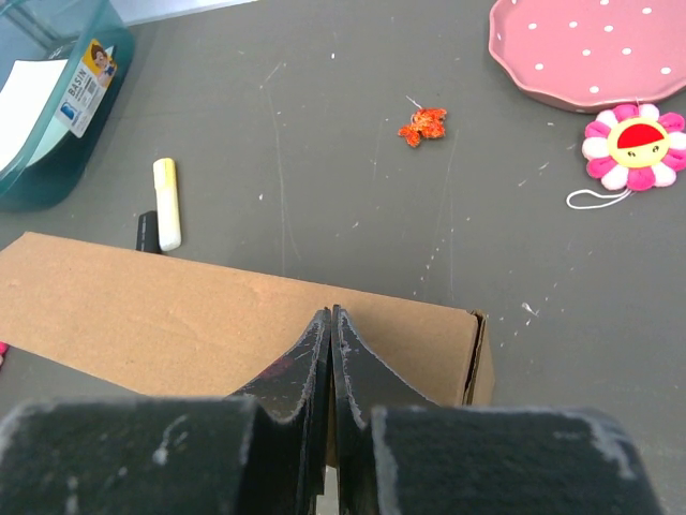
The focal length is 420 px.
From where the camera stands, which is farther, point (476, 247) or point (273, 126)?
point (273, 126)

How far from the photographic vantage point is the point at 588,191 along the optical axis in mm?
318

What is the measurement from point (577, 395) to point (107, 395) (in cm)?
40.8

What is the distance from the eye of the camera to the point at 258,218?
16.64 inches

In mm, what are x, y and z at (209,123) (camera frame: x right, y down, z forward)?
(-160, -165, 502)

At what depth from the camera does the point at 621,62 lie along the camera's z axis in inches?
13.54

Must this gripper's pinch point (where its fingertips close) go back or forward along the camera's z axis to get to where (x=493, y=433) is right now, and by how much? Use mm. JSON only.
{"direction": "back", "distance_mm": 117}

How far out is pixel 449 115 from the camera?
1.287 feet

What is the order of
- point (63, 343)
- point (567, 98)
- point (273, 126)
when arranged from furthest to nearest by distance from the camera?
point (273, 126), point (567, 98), point (63, 343)

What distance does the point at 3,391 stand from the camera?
1.492 ft

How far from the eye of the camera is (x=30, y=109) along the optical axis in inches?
23.27

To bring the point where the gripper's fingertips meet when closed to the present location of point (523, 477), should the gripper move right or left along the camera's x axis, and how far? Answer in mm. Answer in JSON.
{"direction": "right", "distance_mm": 17}

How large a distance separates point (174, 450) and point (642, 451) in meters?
0.317

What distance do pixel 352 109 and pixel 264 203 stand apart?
0.133 meters

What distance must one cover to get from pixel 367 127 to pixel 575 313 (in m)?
0.254

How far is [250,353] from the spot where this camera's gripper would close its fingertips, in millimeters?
32

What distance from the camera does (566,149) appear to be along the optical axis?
1.121ft

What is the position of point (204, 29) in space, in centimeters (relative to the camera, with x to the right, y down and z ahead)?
(-19.4, -32.3, 58.1)

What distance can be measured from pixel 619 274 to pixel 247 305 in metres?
0.268

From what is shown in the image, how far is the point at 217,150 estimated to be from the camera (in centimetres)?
48.0

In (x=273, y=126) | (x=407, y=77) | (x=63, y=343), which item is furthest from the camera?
(x=273, y=126)

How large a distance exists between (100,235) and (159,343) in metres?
0.398

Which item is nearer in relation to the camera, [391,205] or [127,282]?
[127,282]

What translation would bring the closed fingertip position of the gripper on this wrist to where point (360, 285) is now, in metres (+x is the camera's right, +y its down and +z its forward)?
(0.019, 0.001, 0.210)

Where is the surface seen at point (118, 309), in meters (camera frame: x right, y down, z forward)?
(-0.097, 0.021, 0.181)

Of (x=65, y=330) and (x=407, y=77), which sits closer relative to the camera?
(x=65, y=330)

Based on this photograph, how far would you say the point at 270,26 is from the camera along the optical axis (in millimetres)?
534
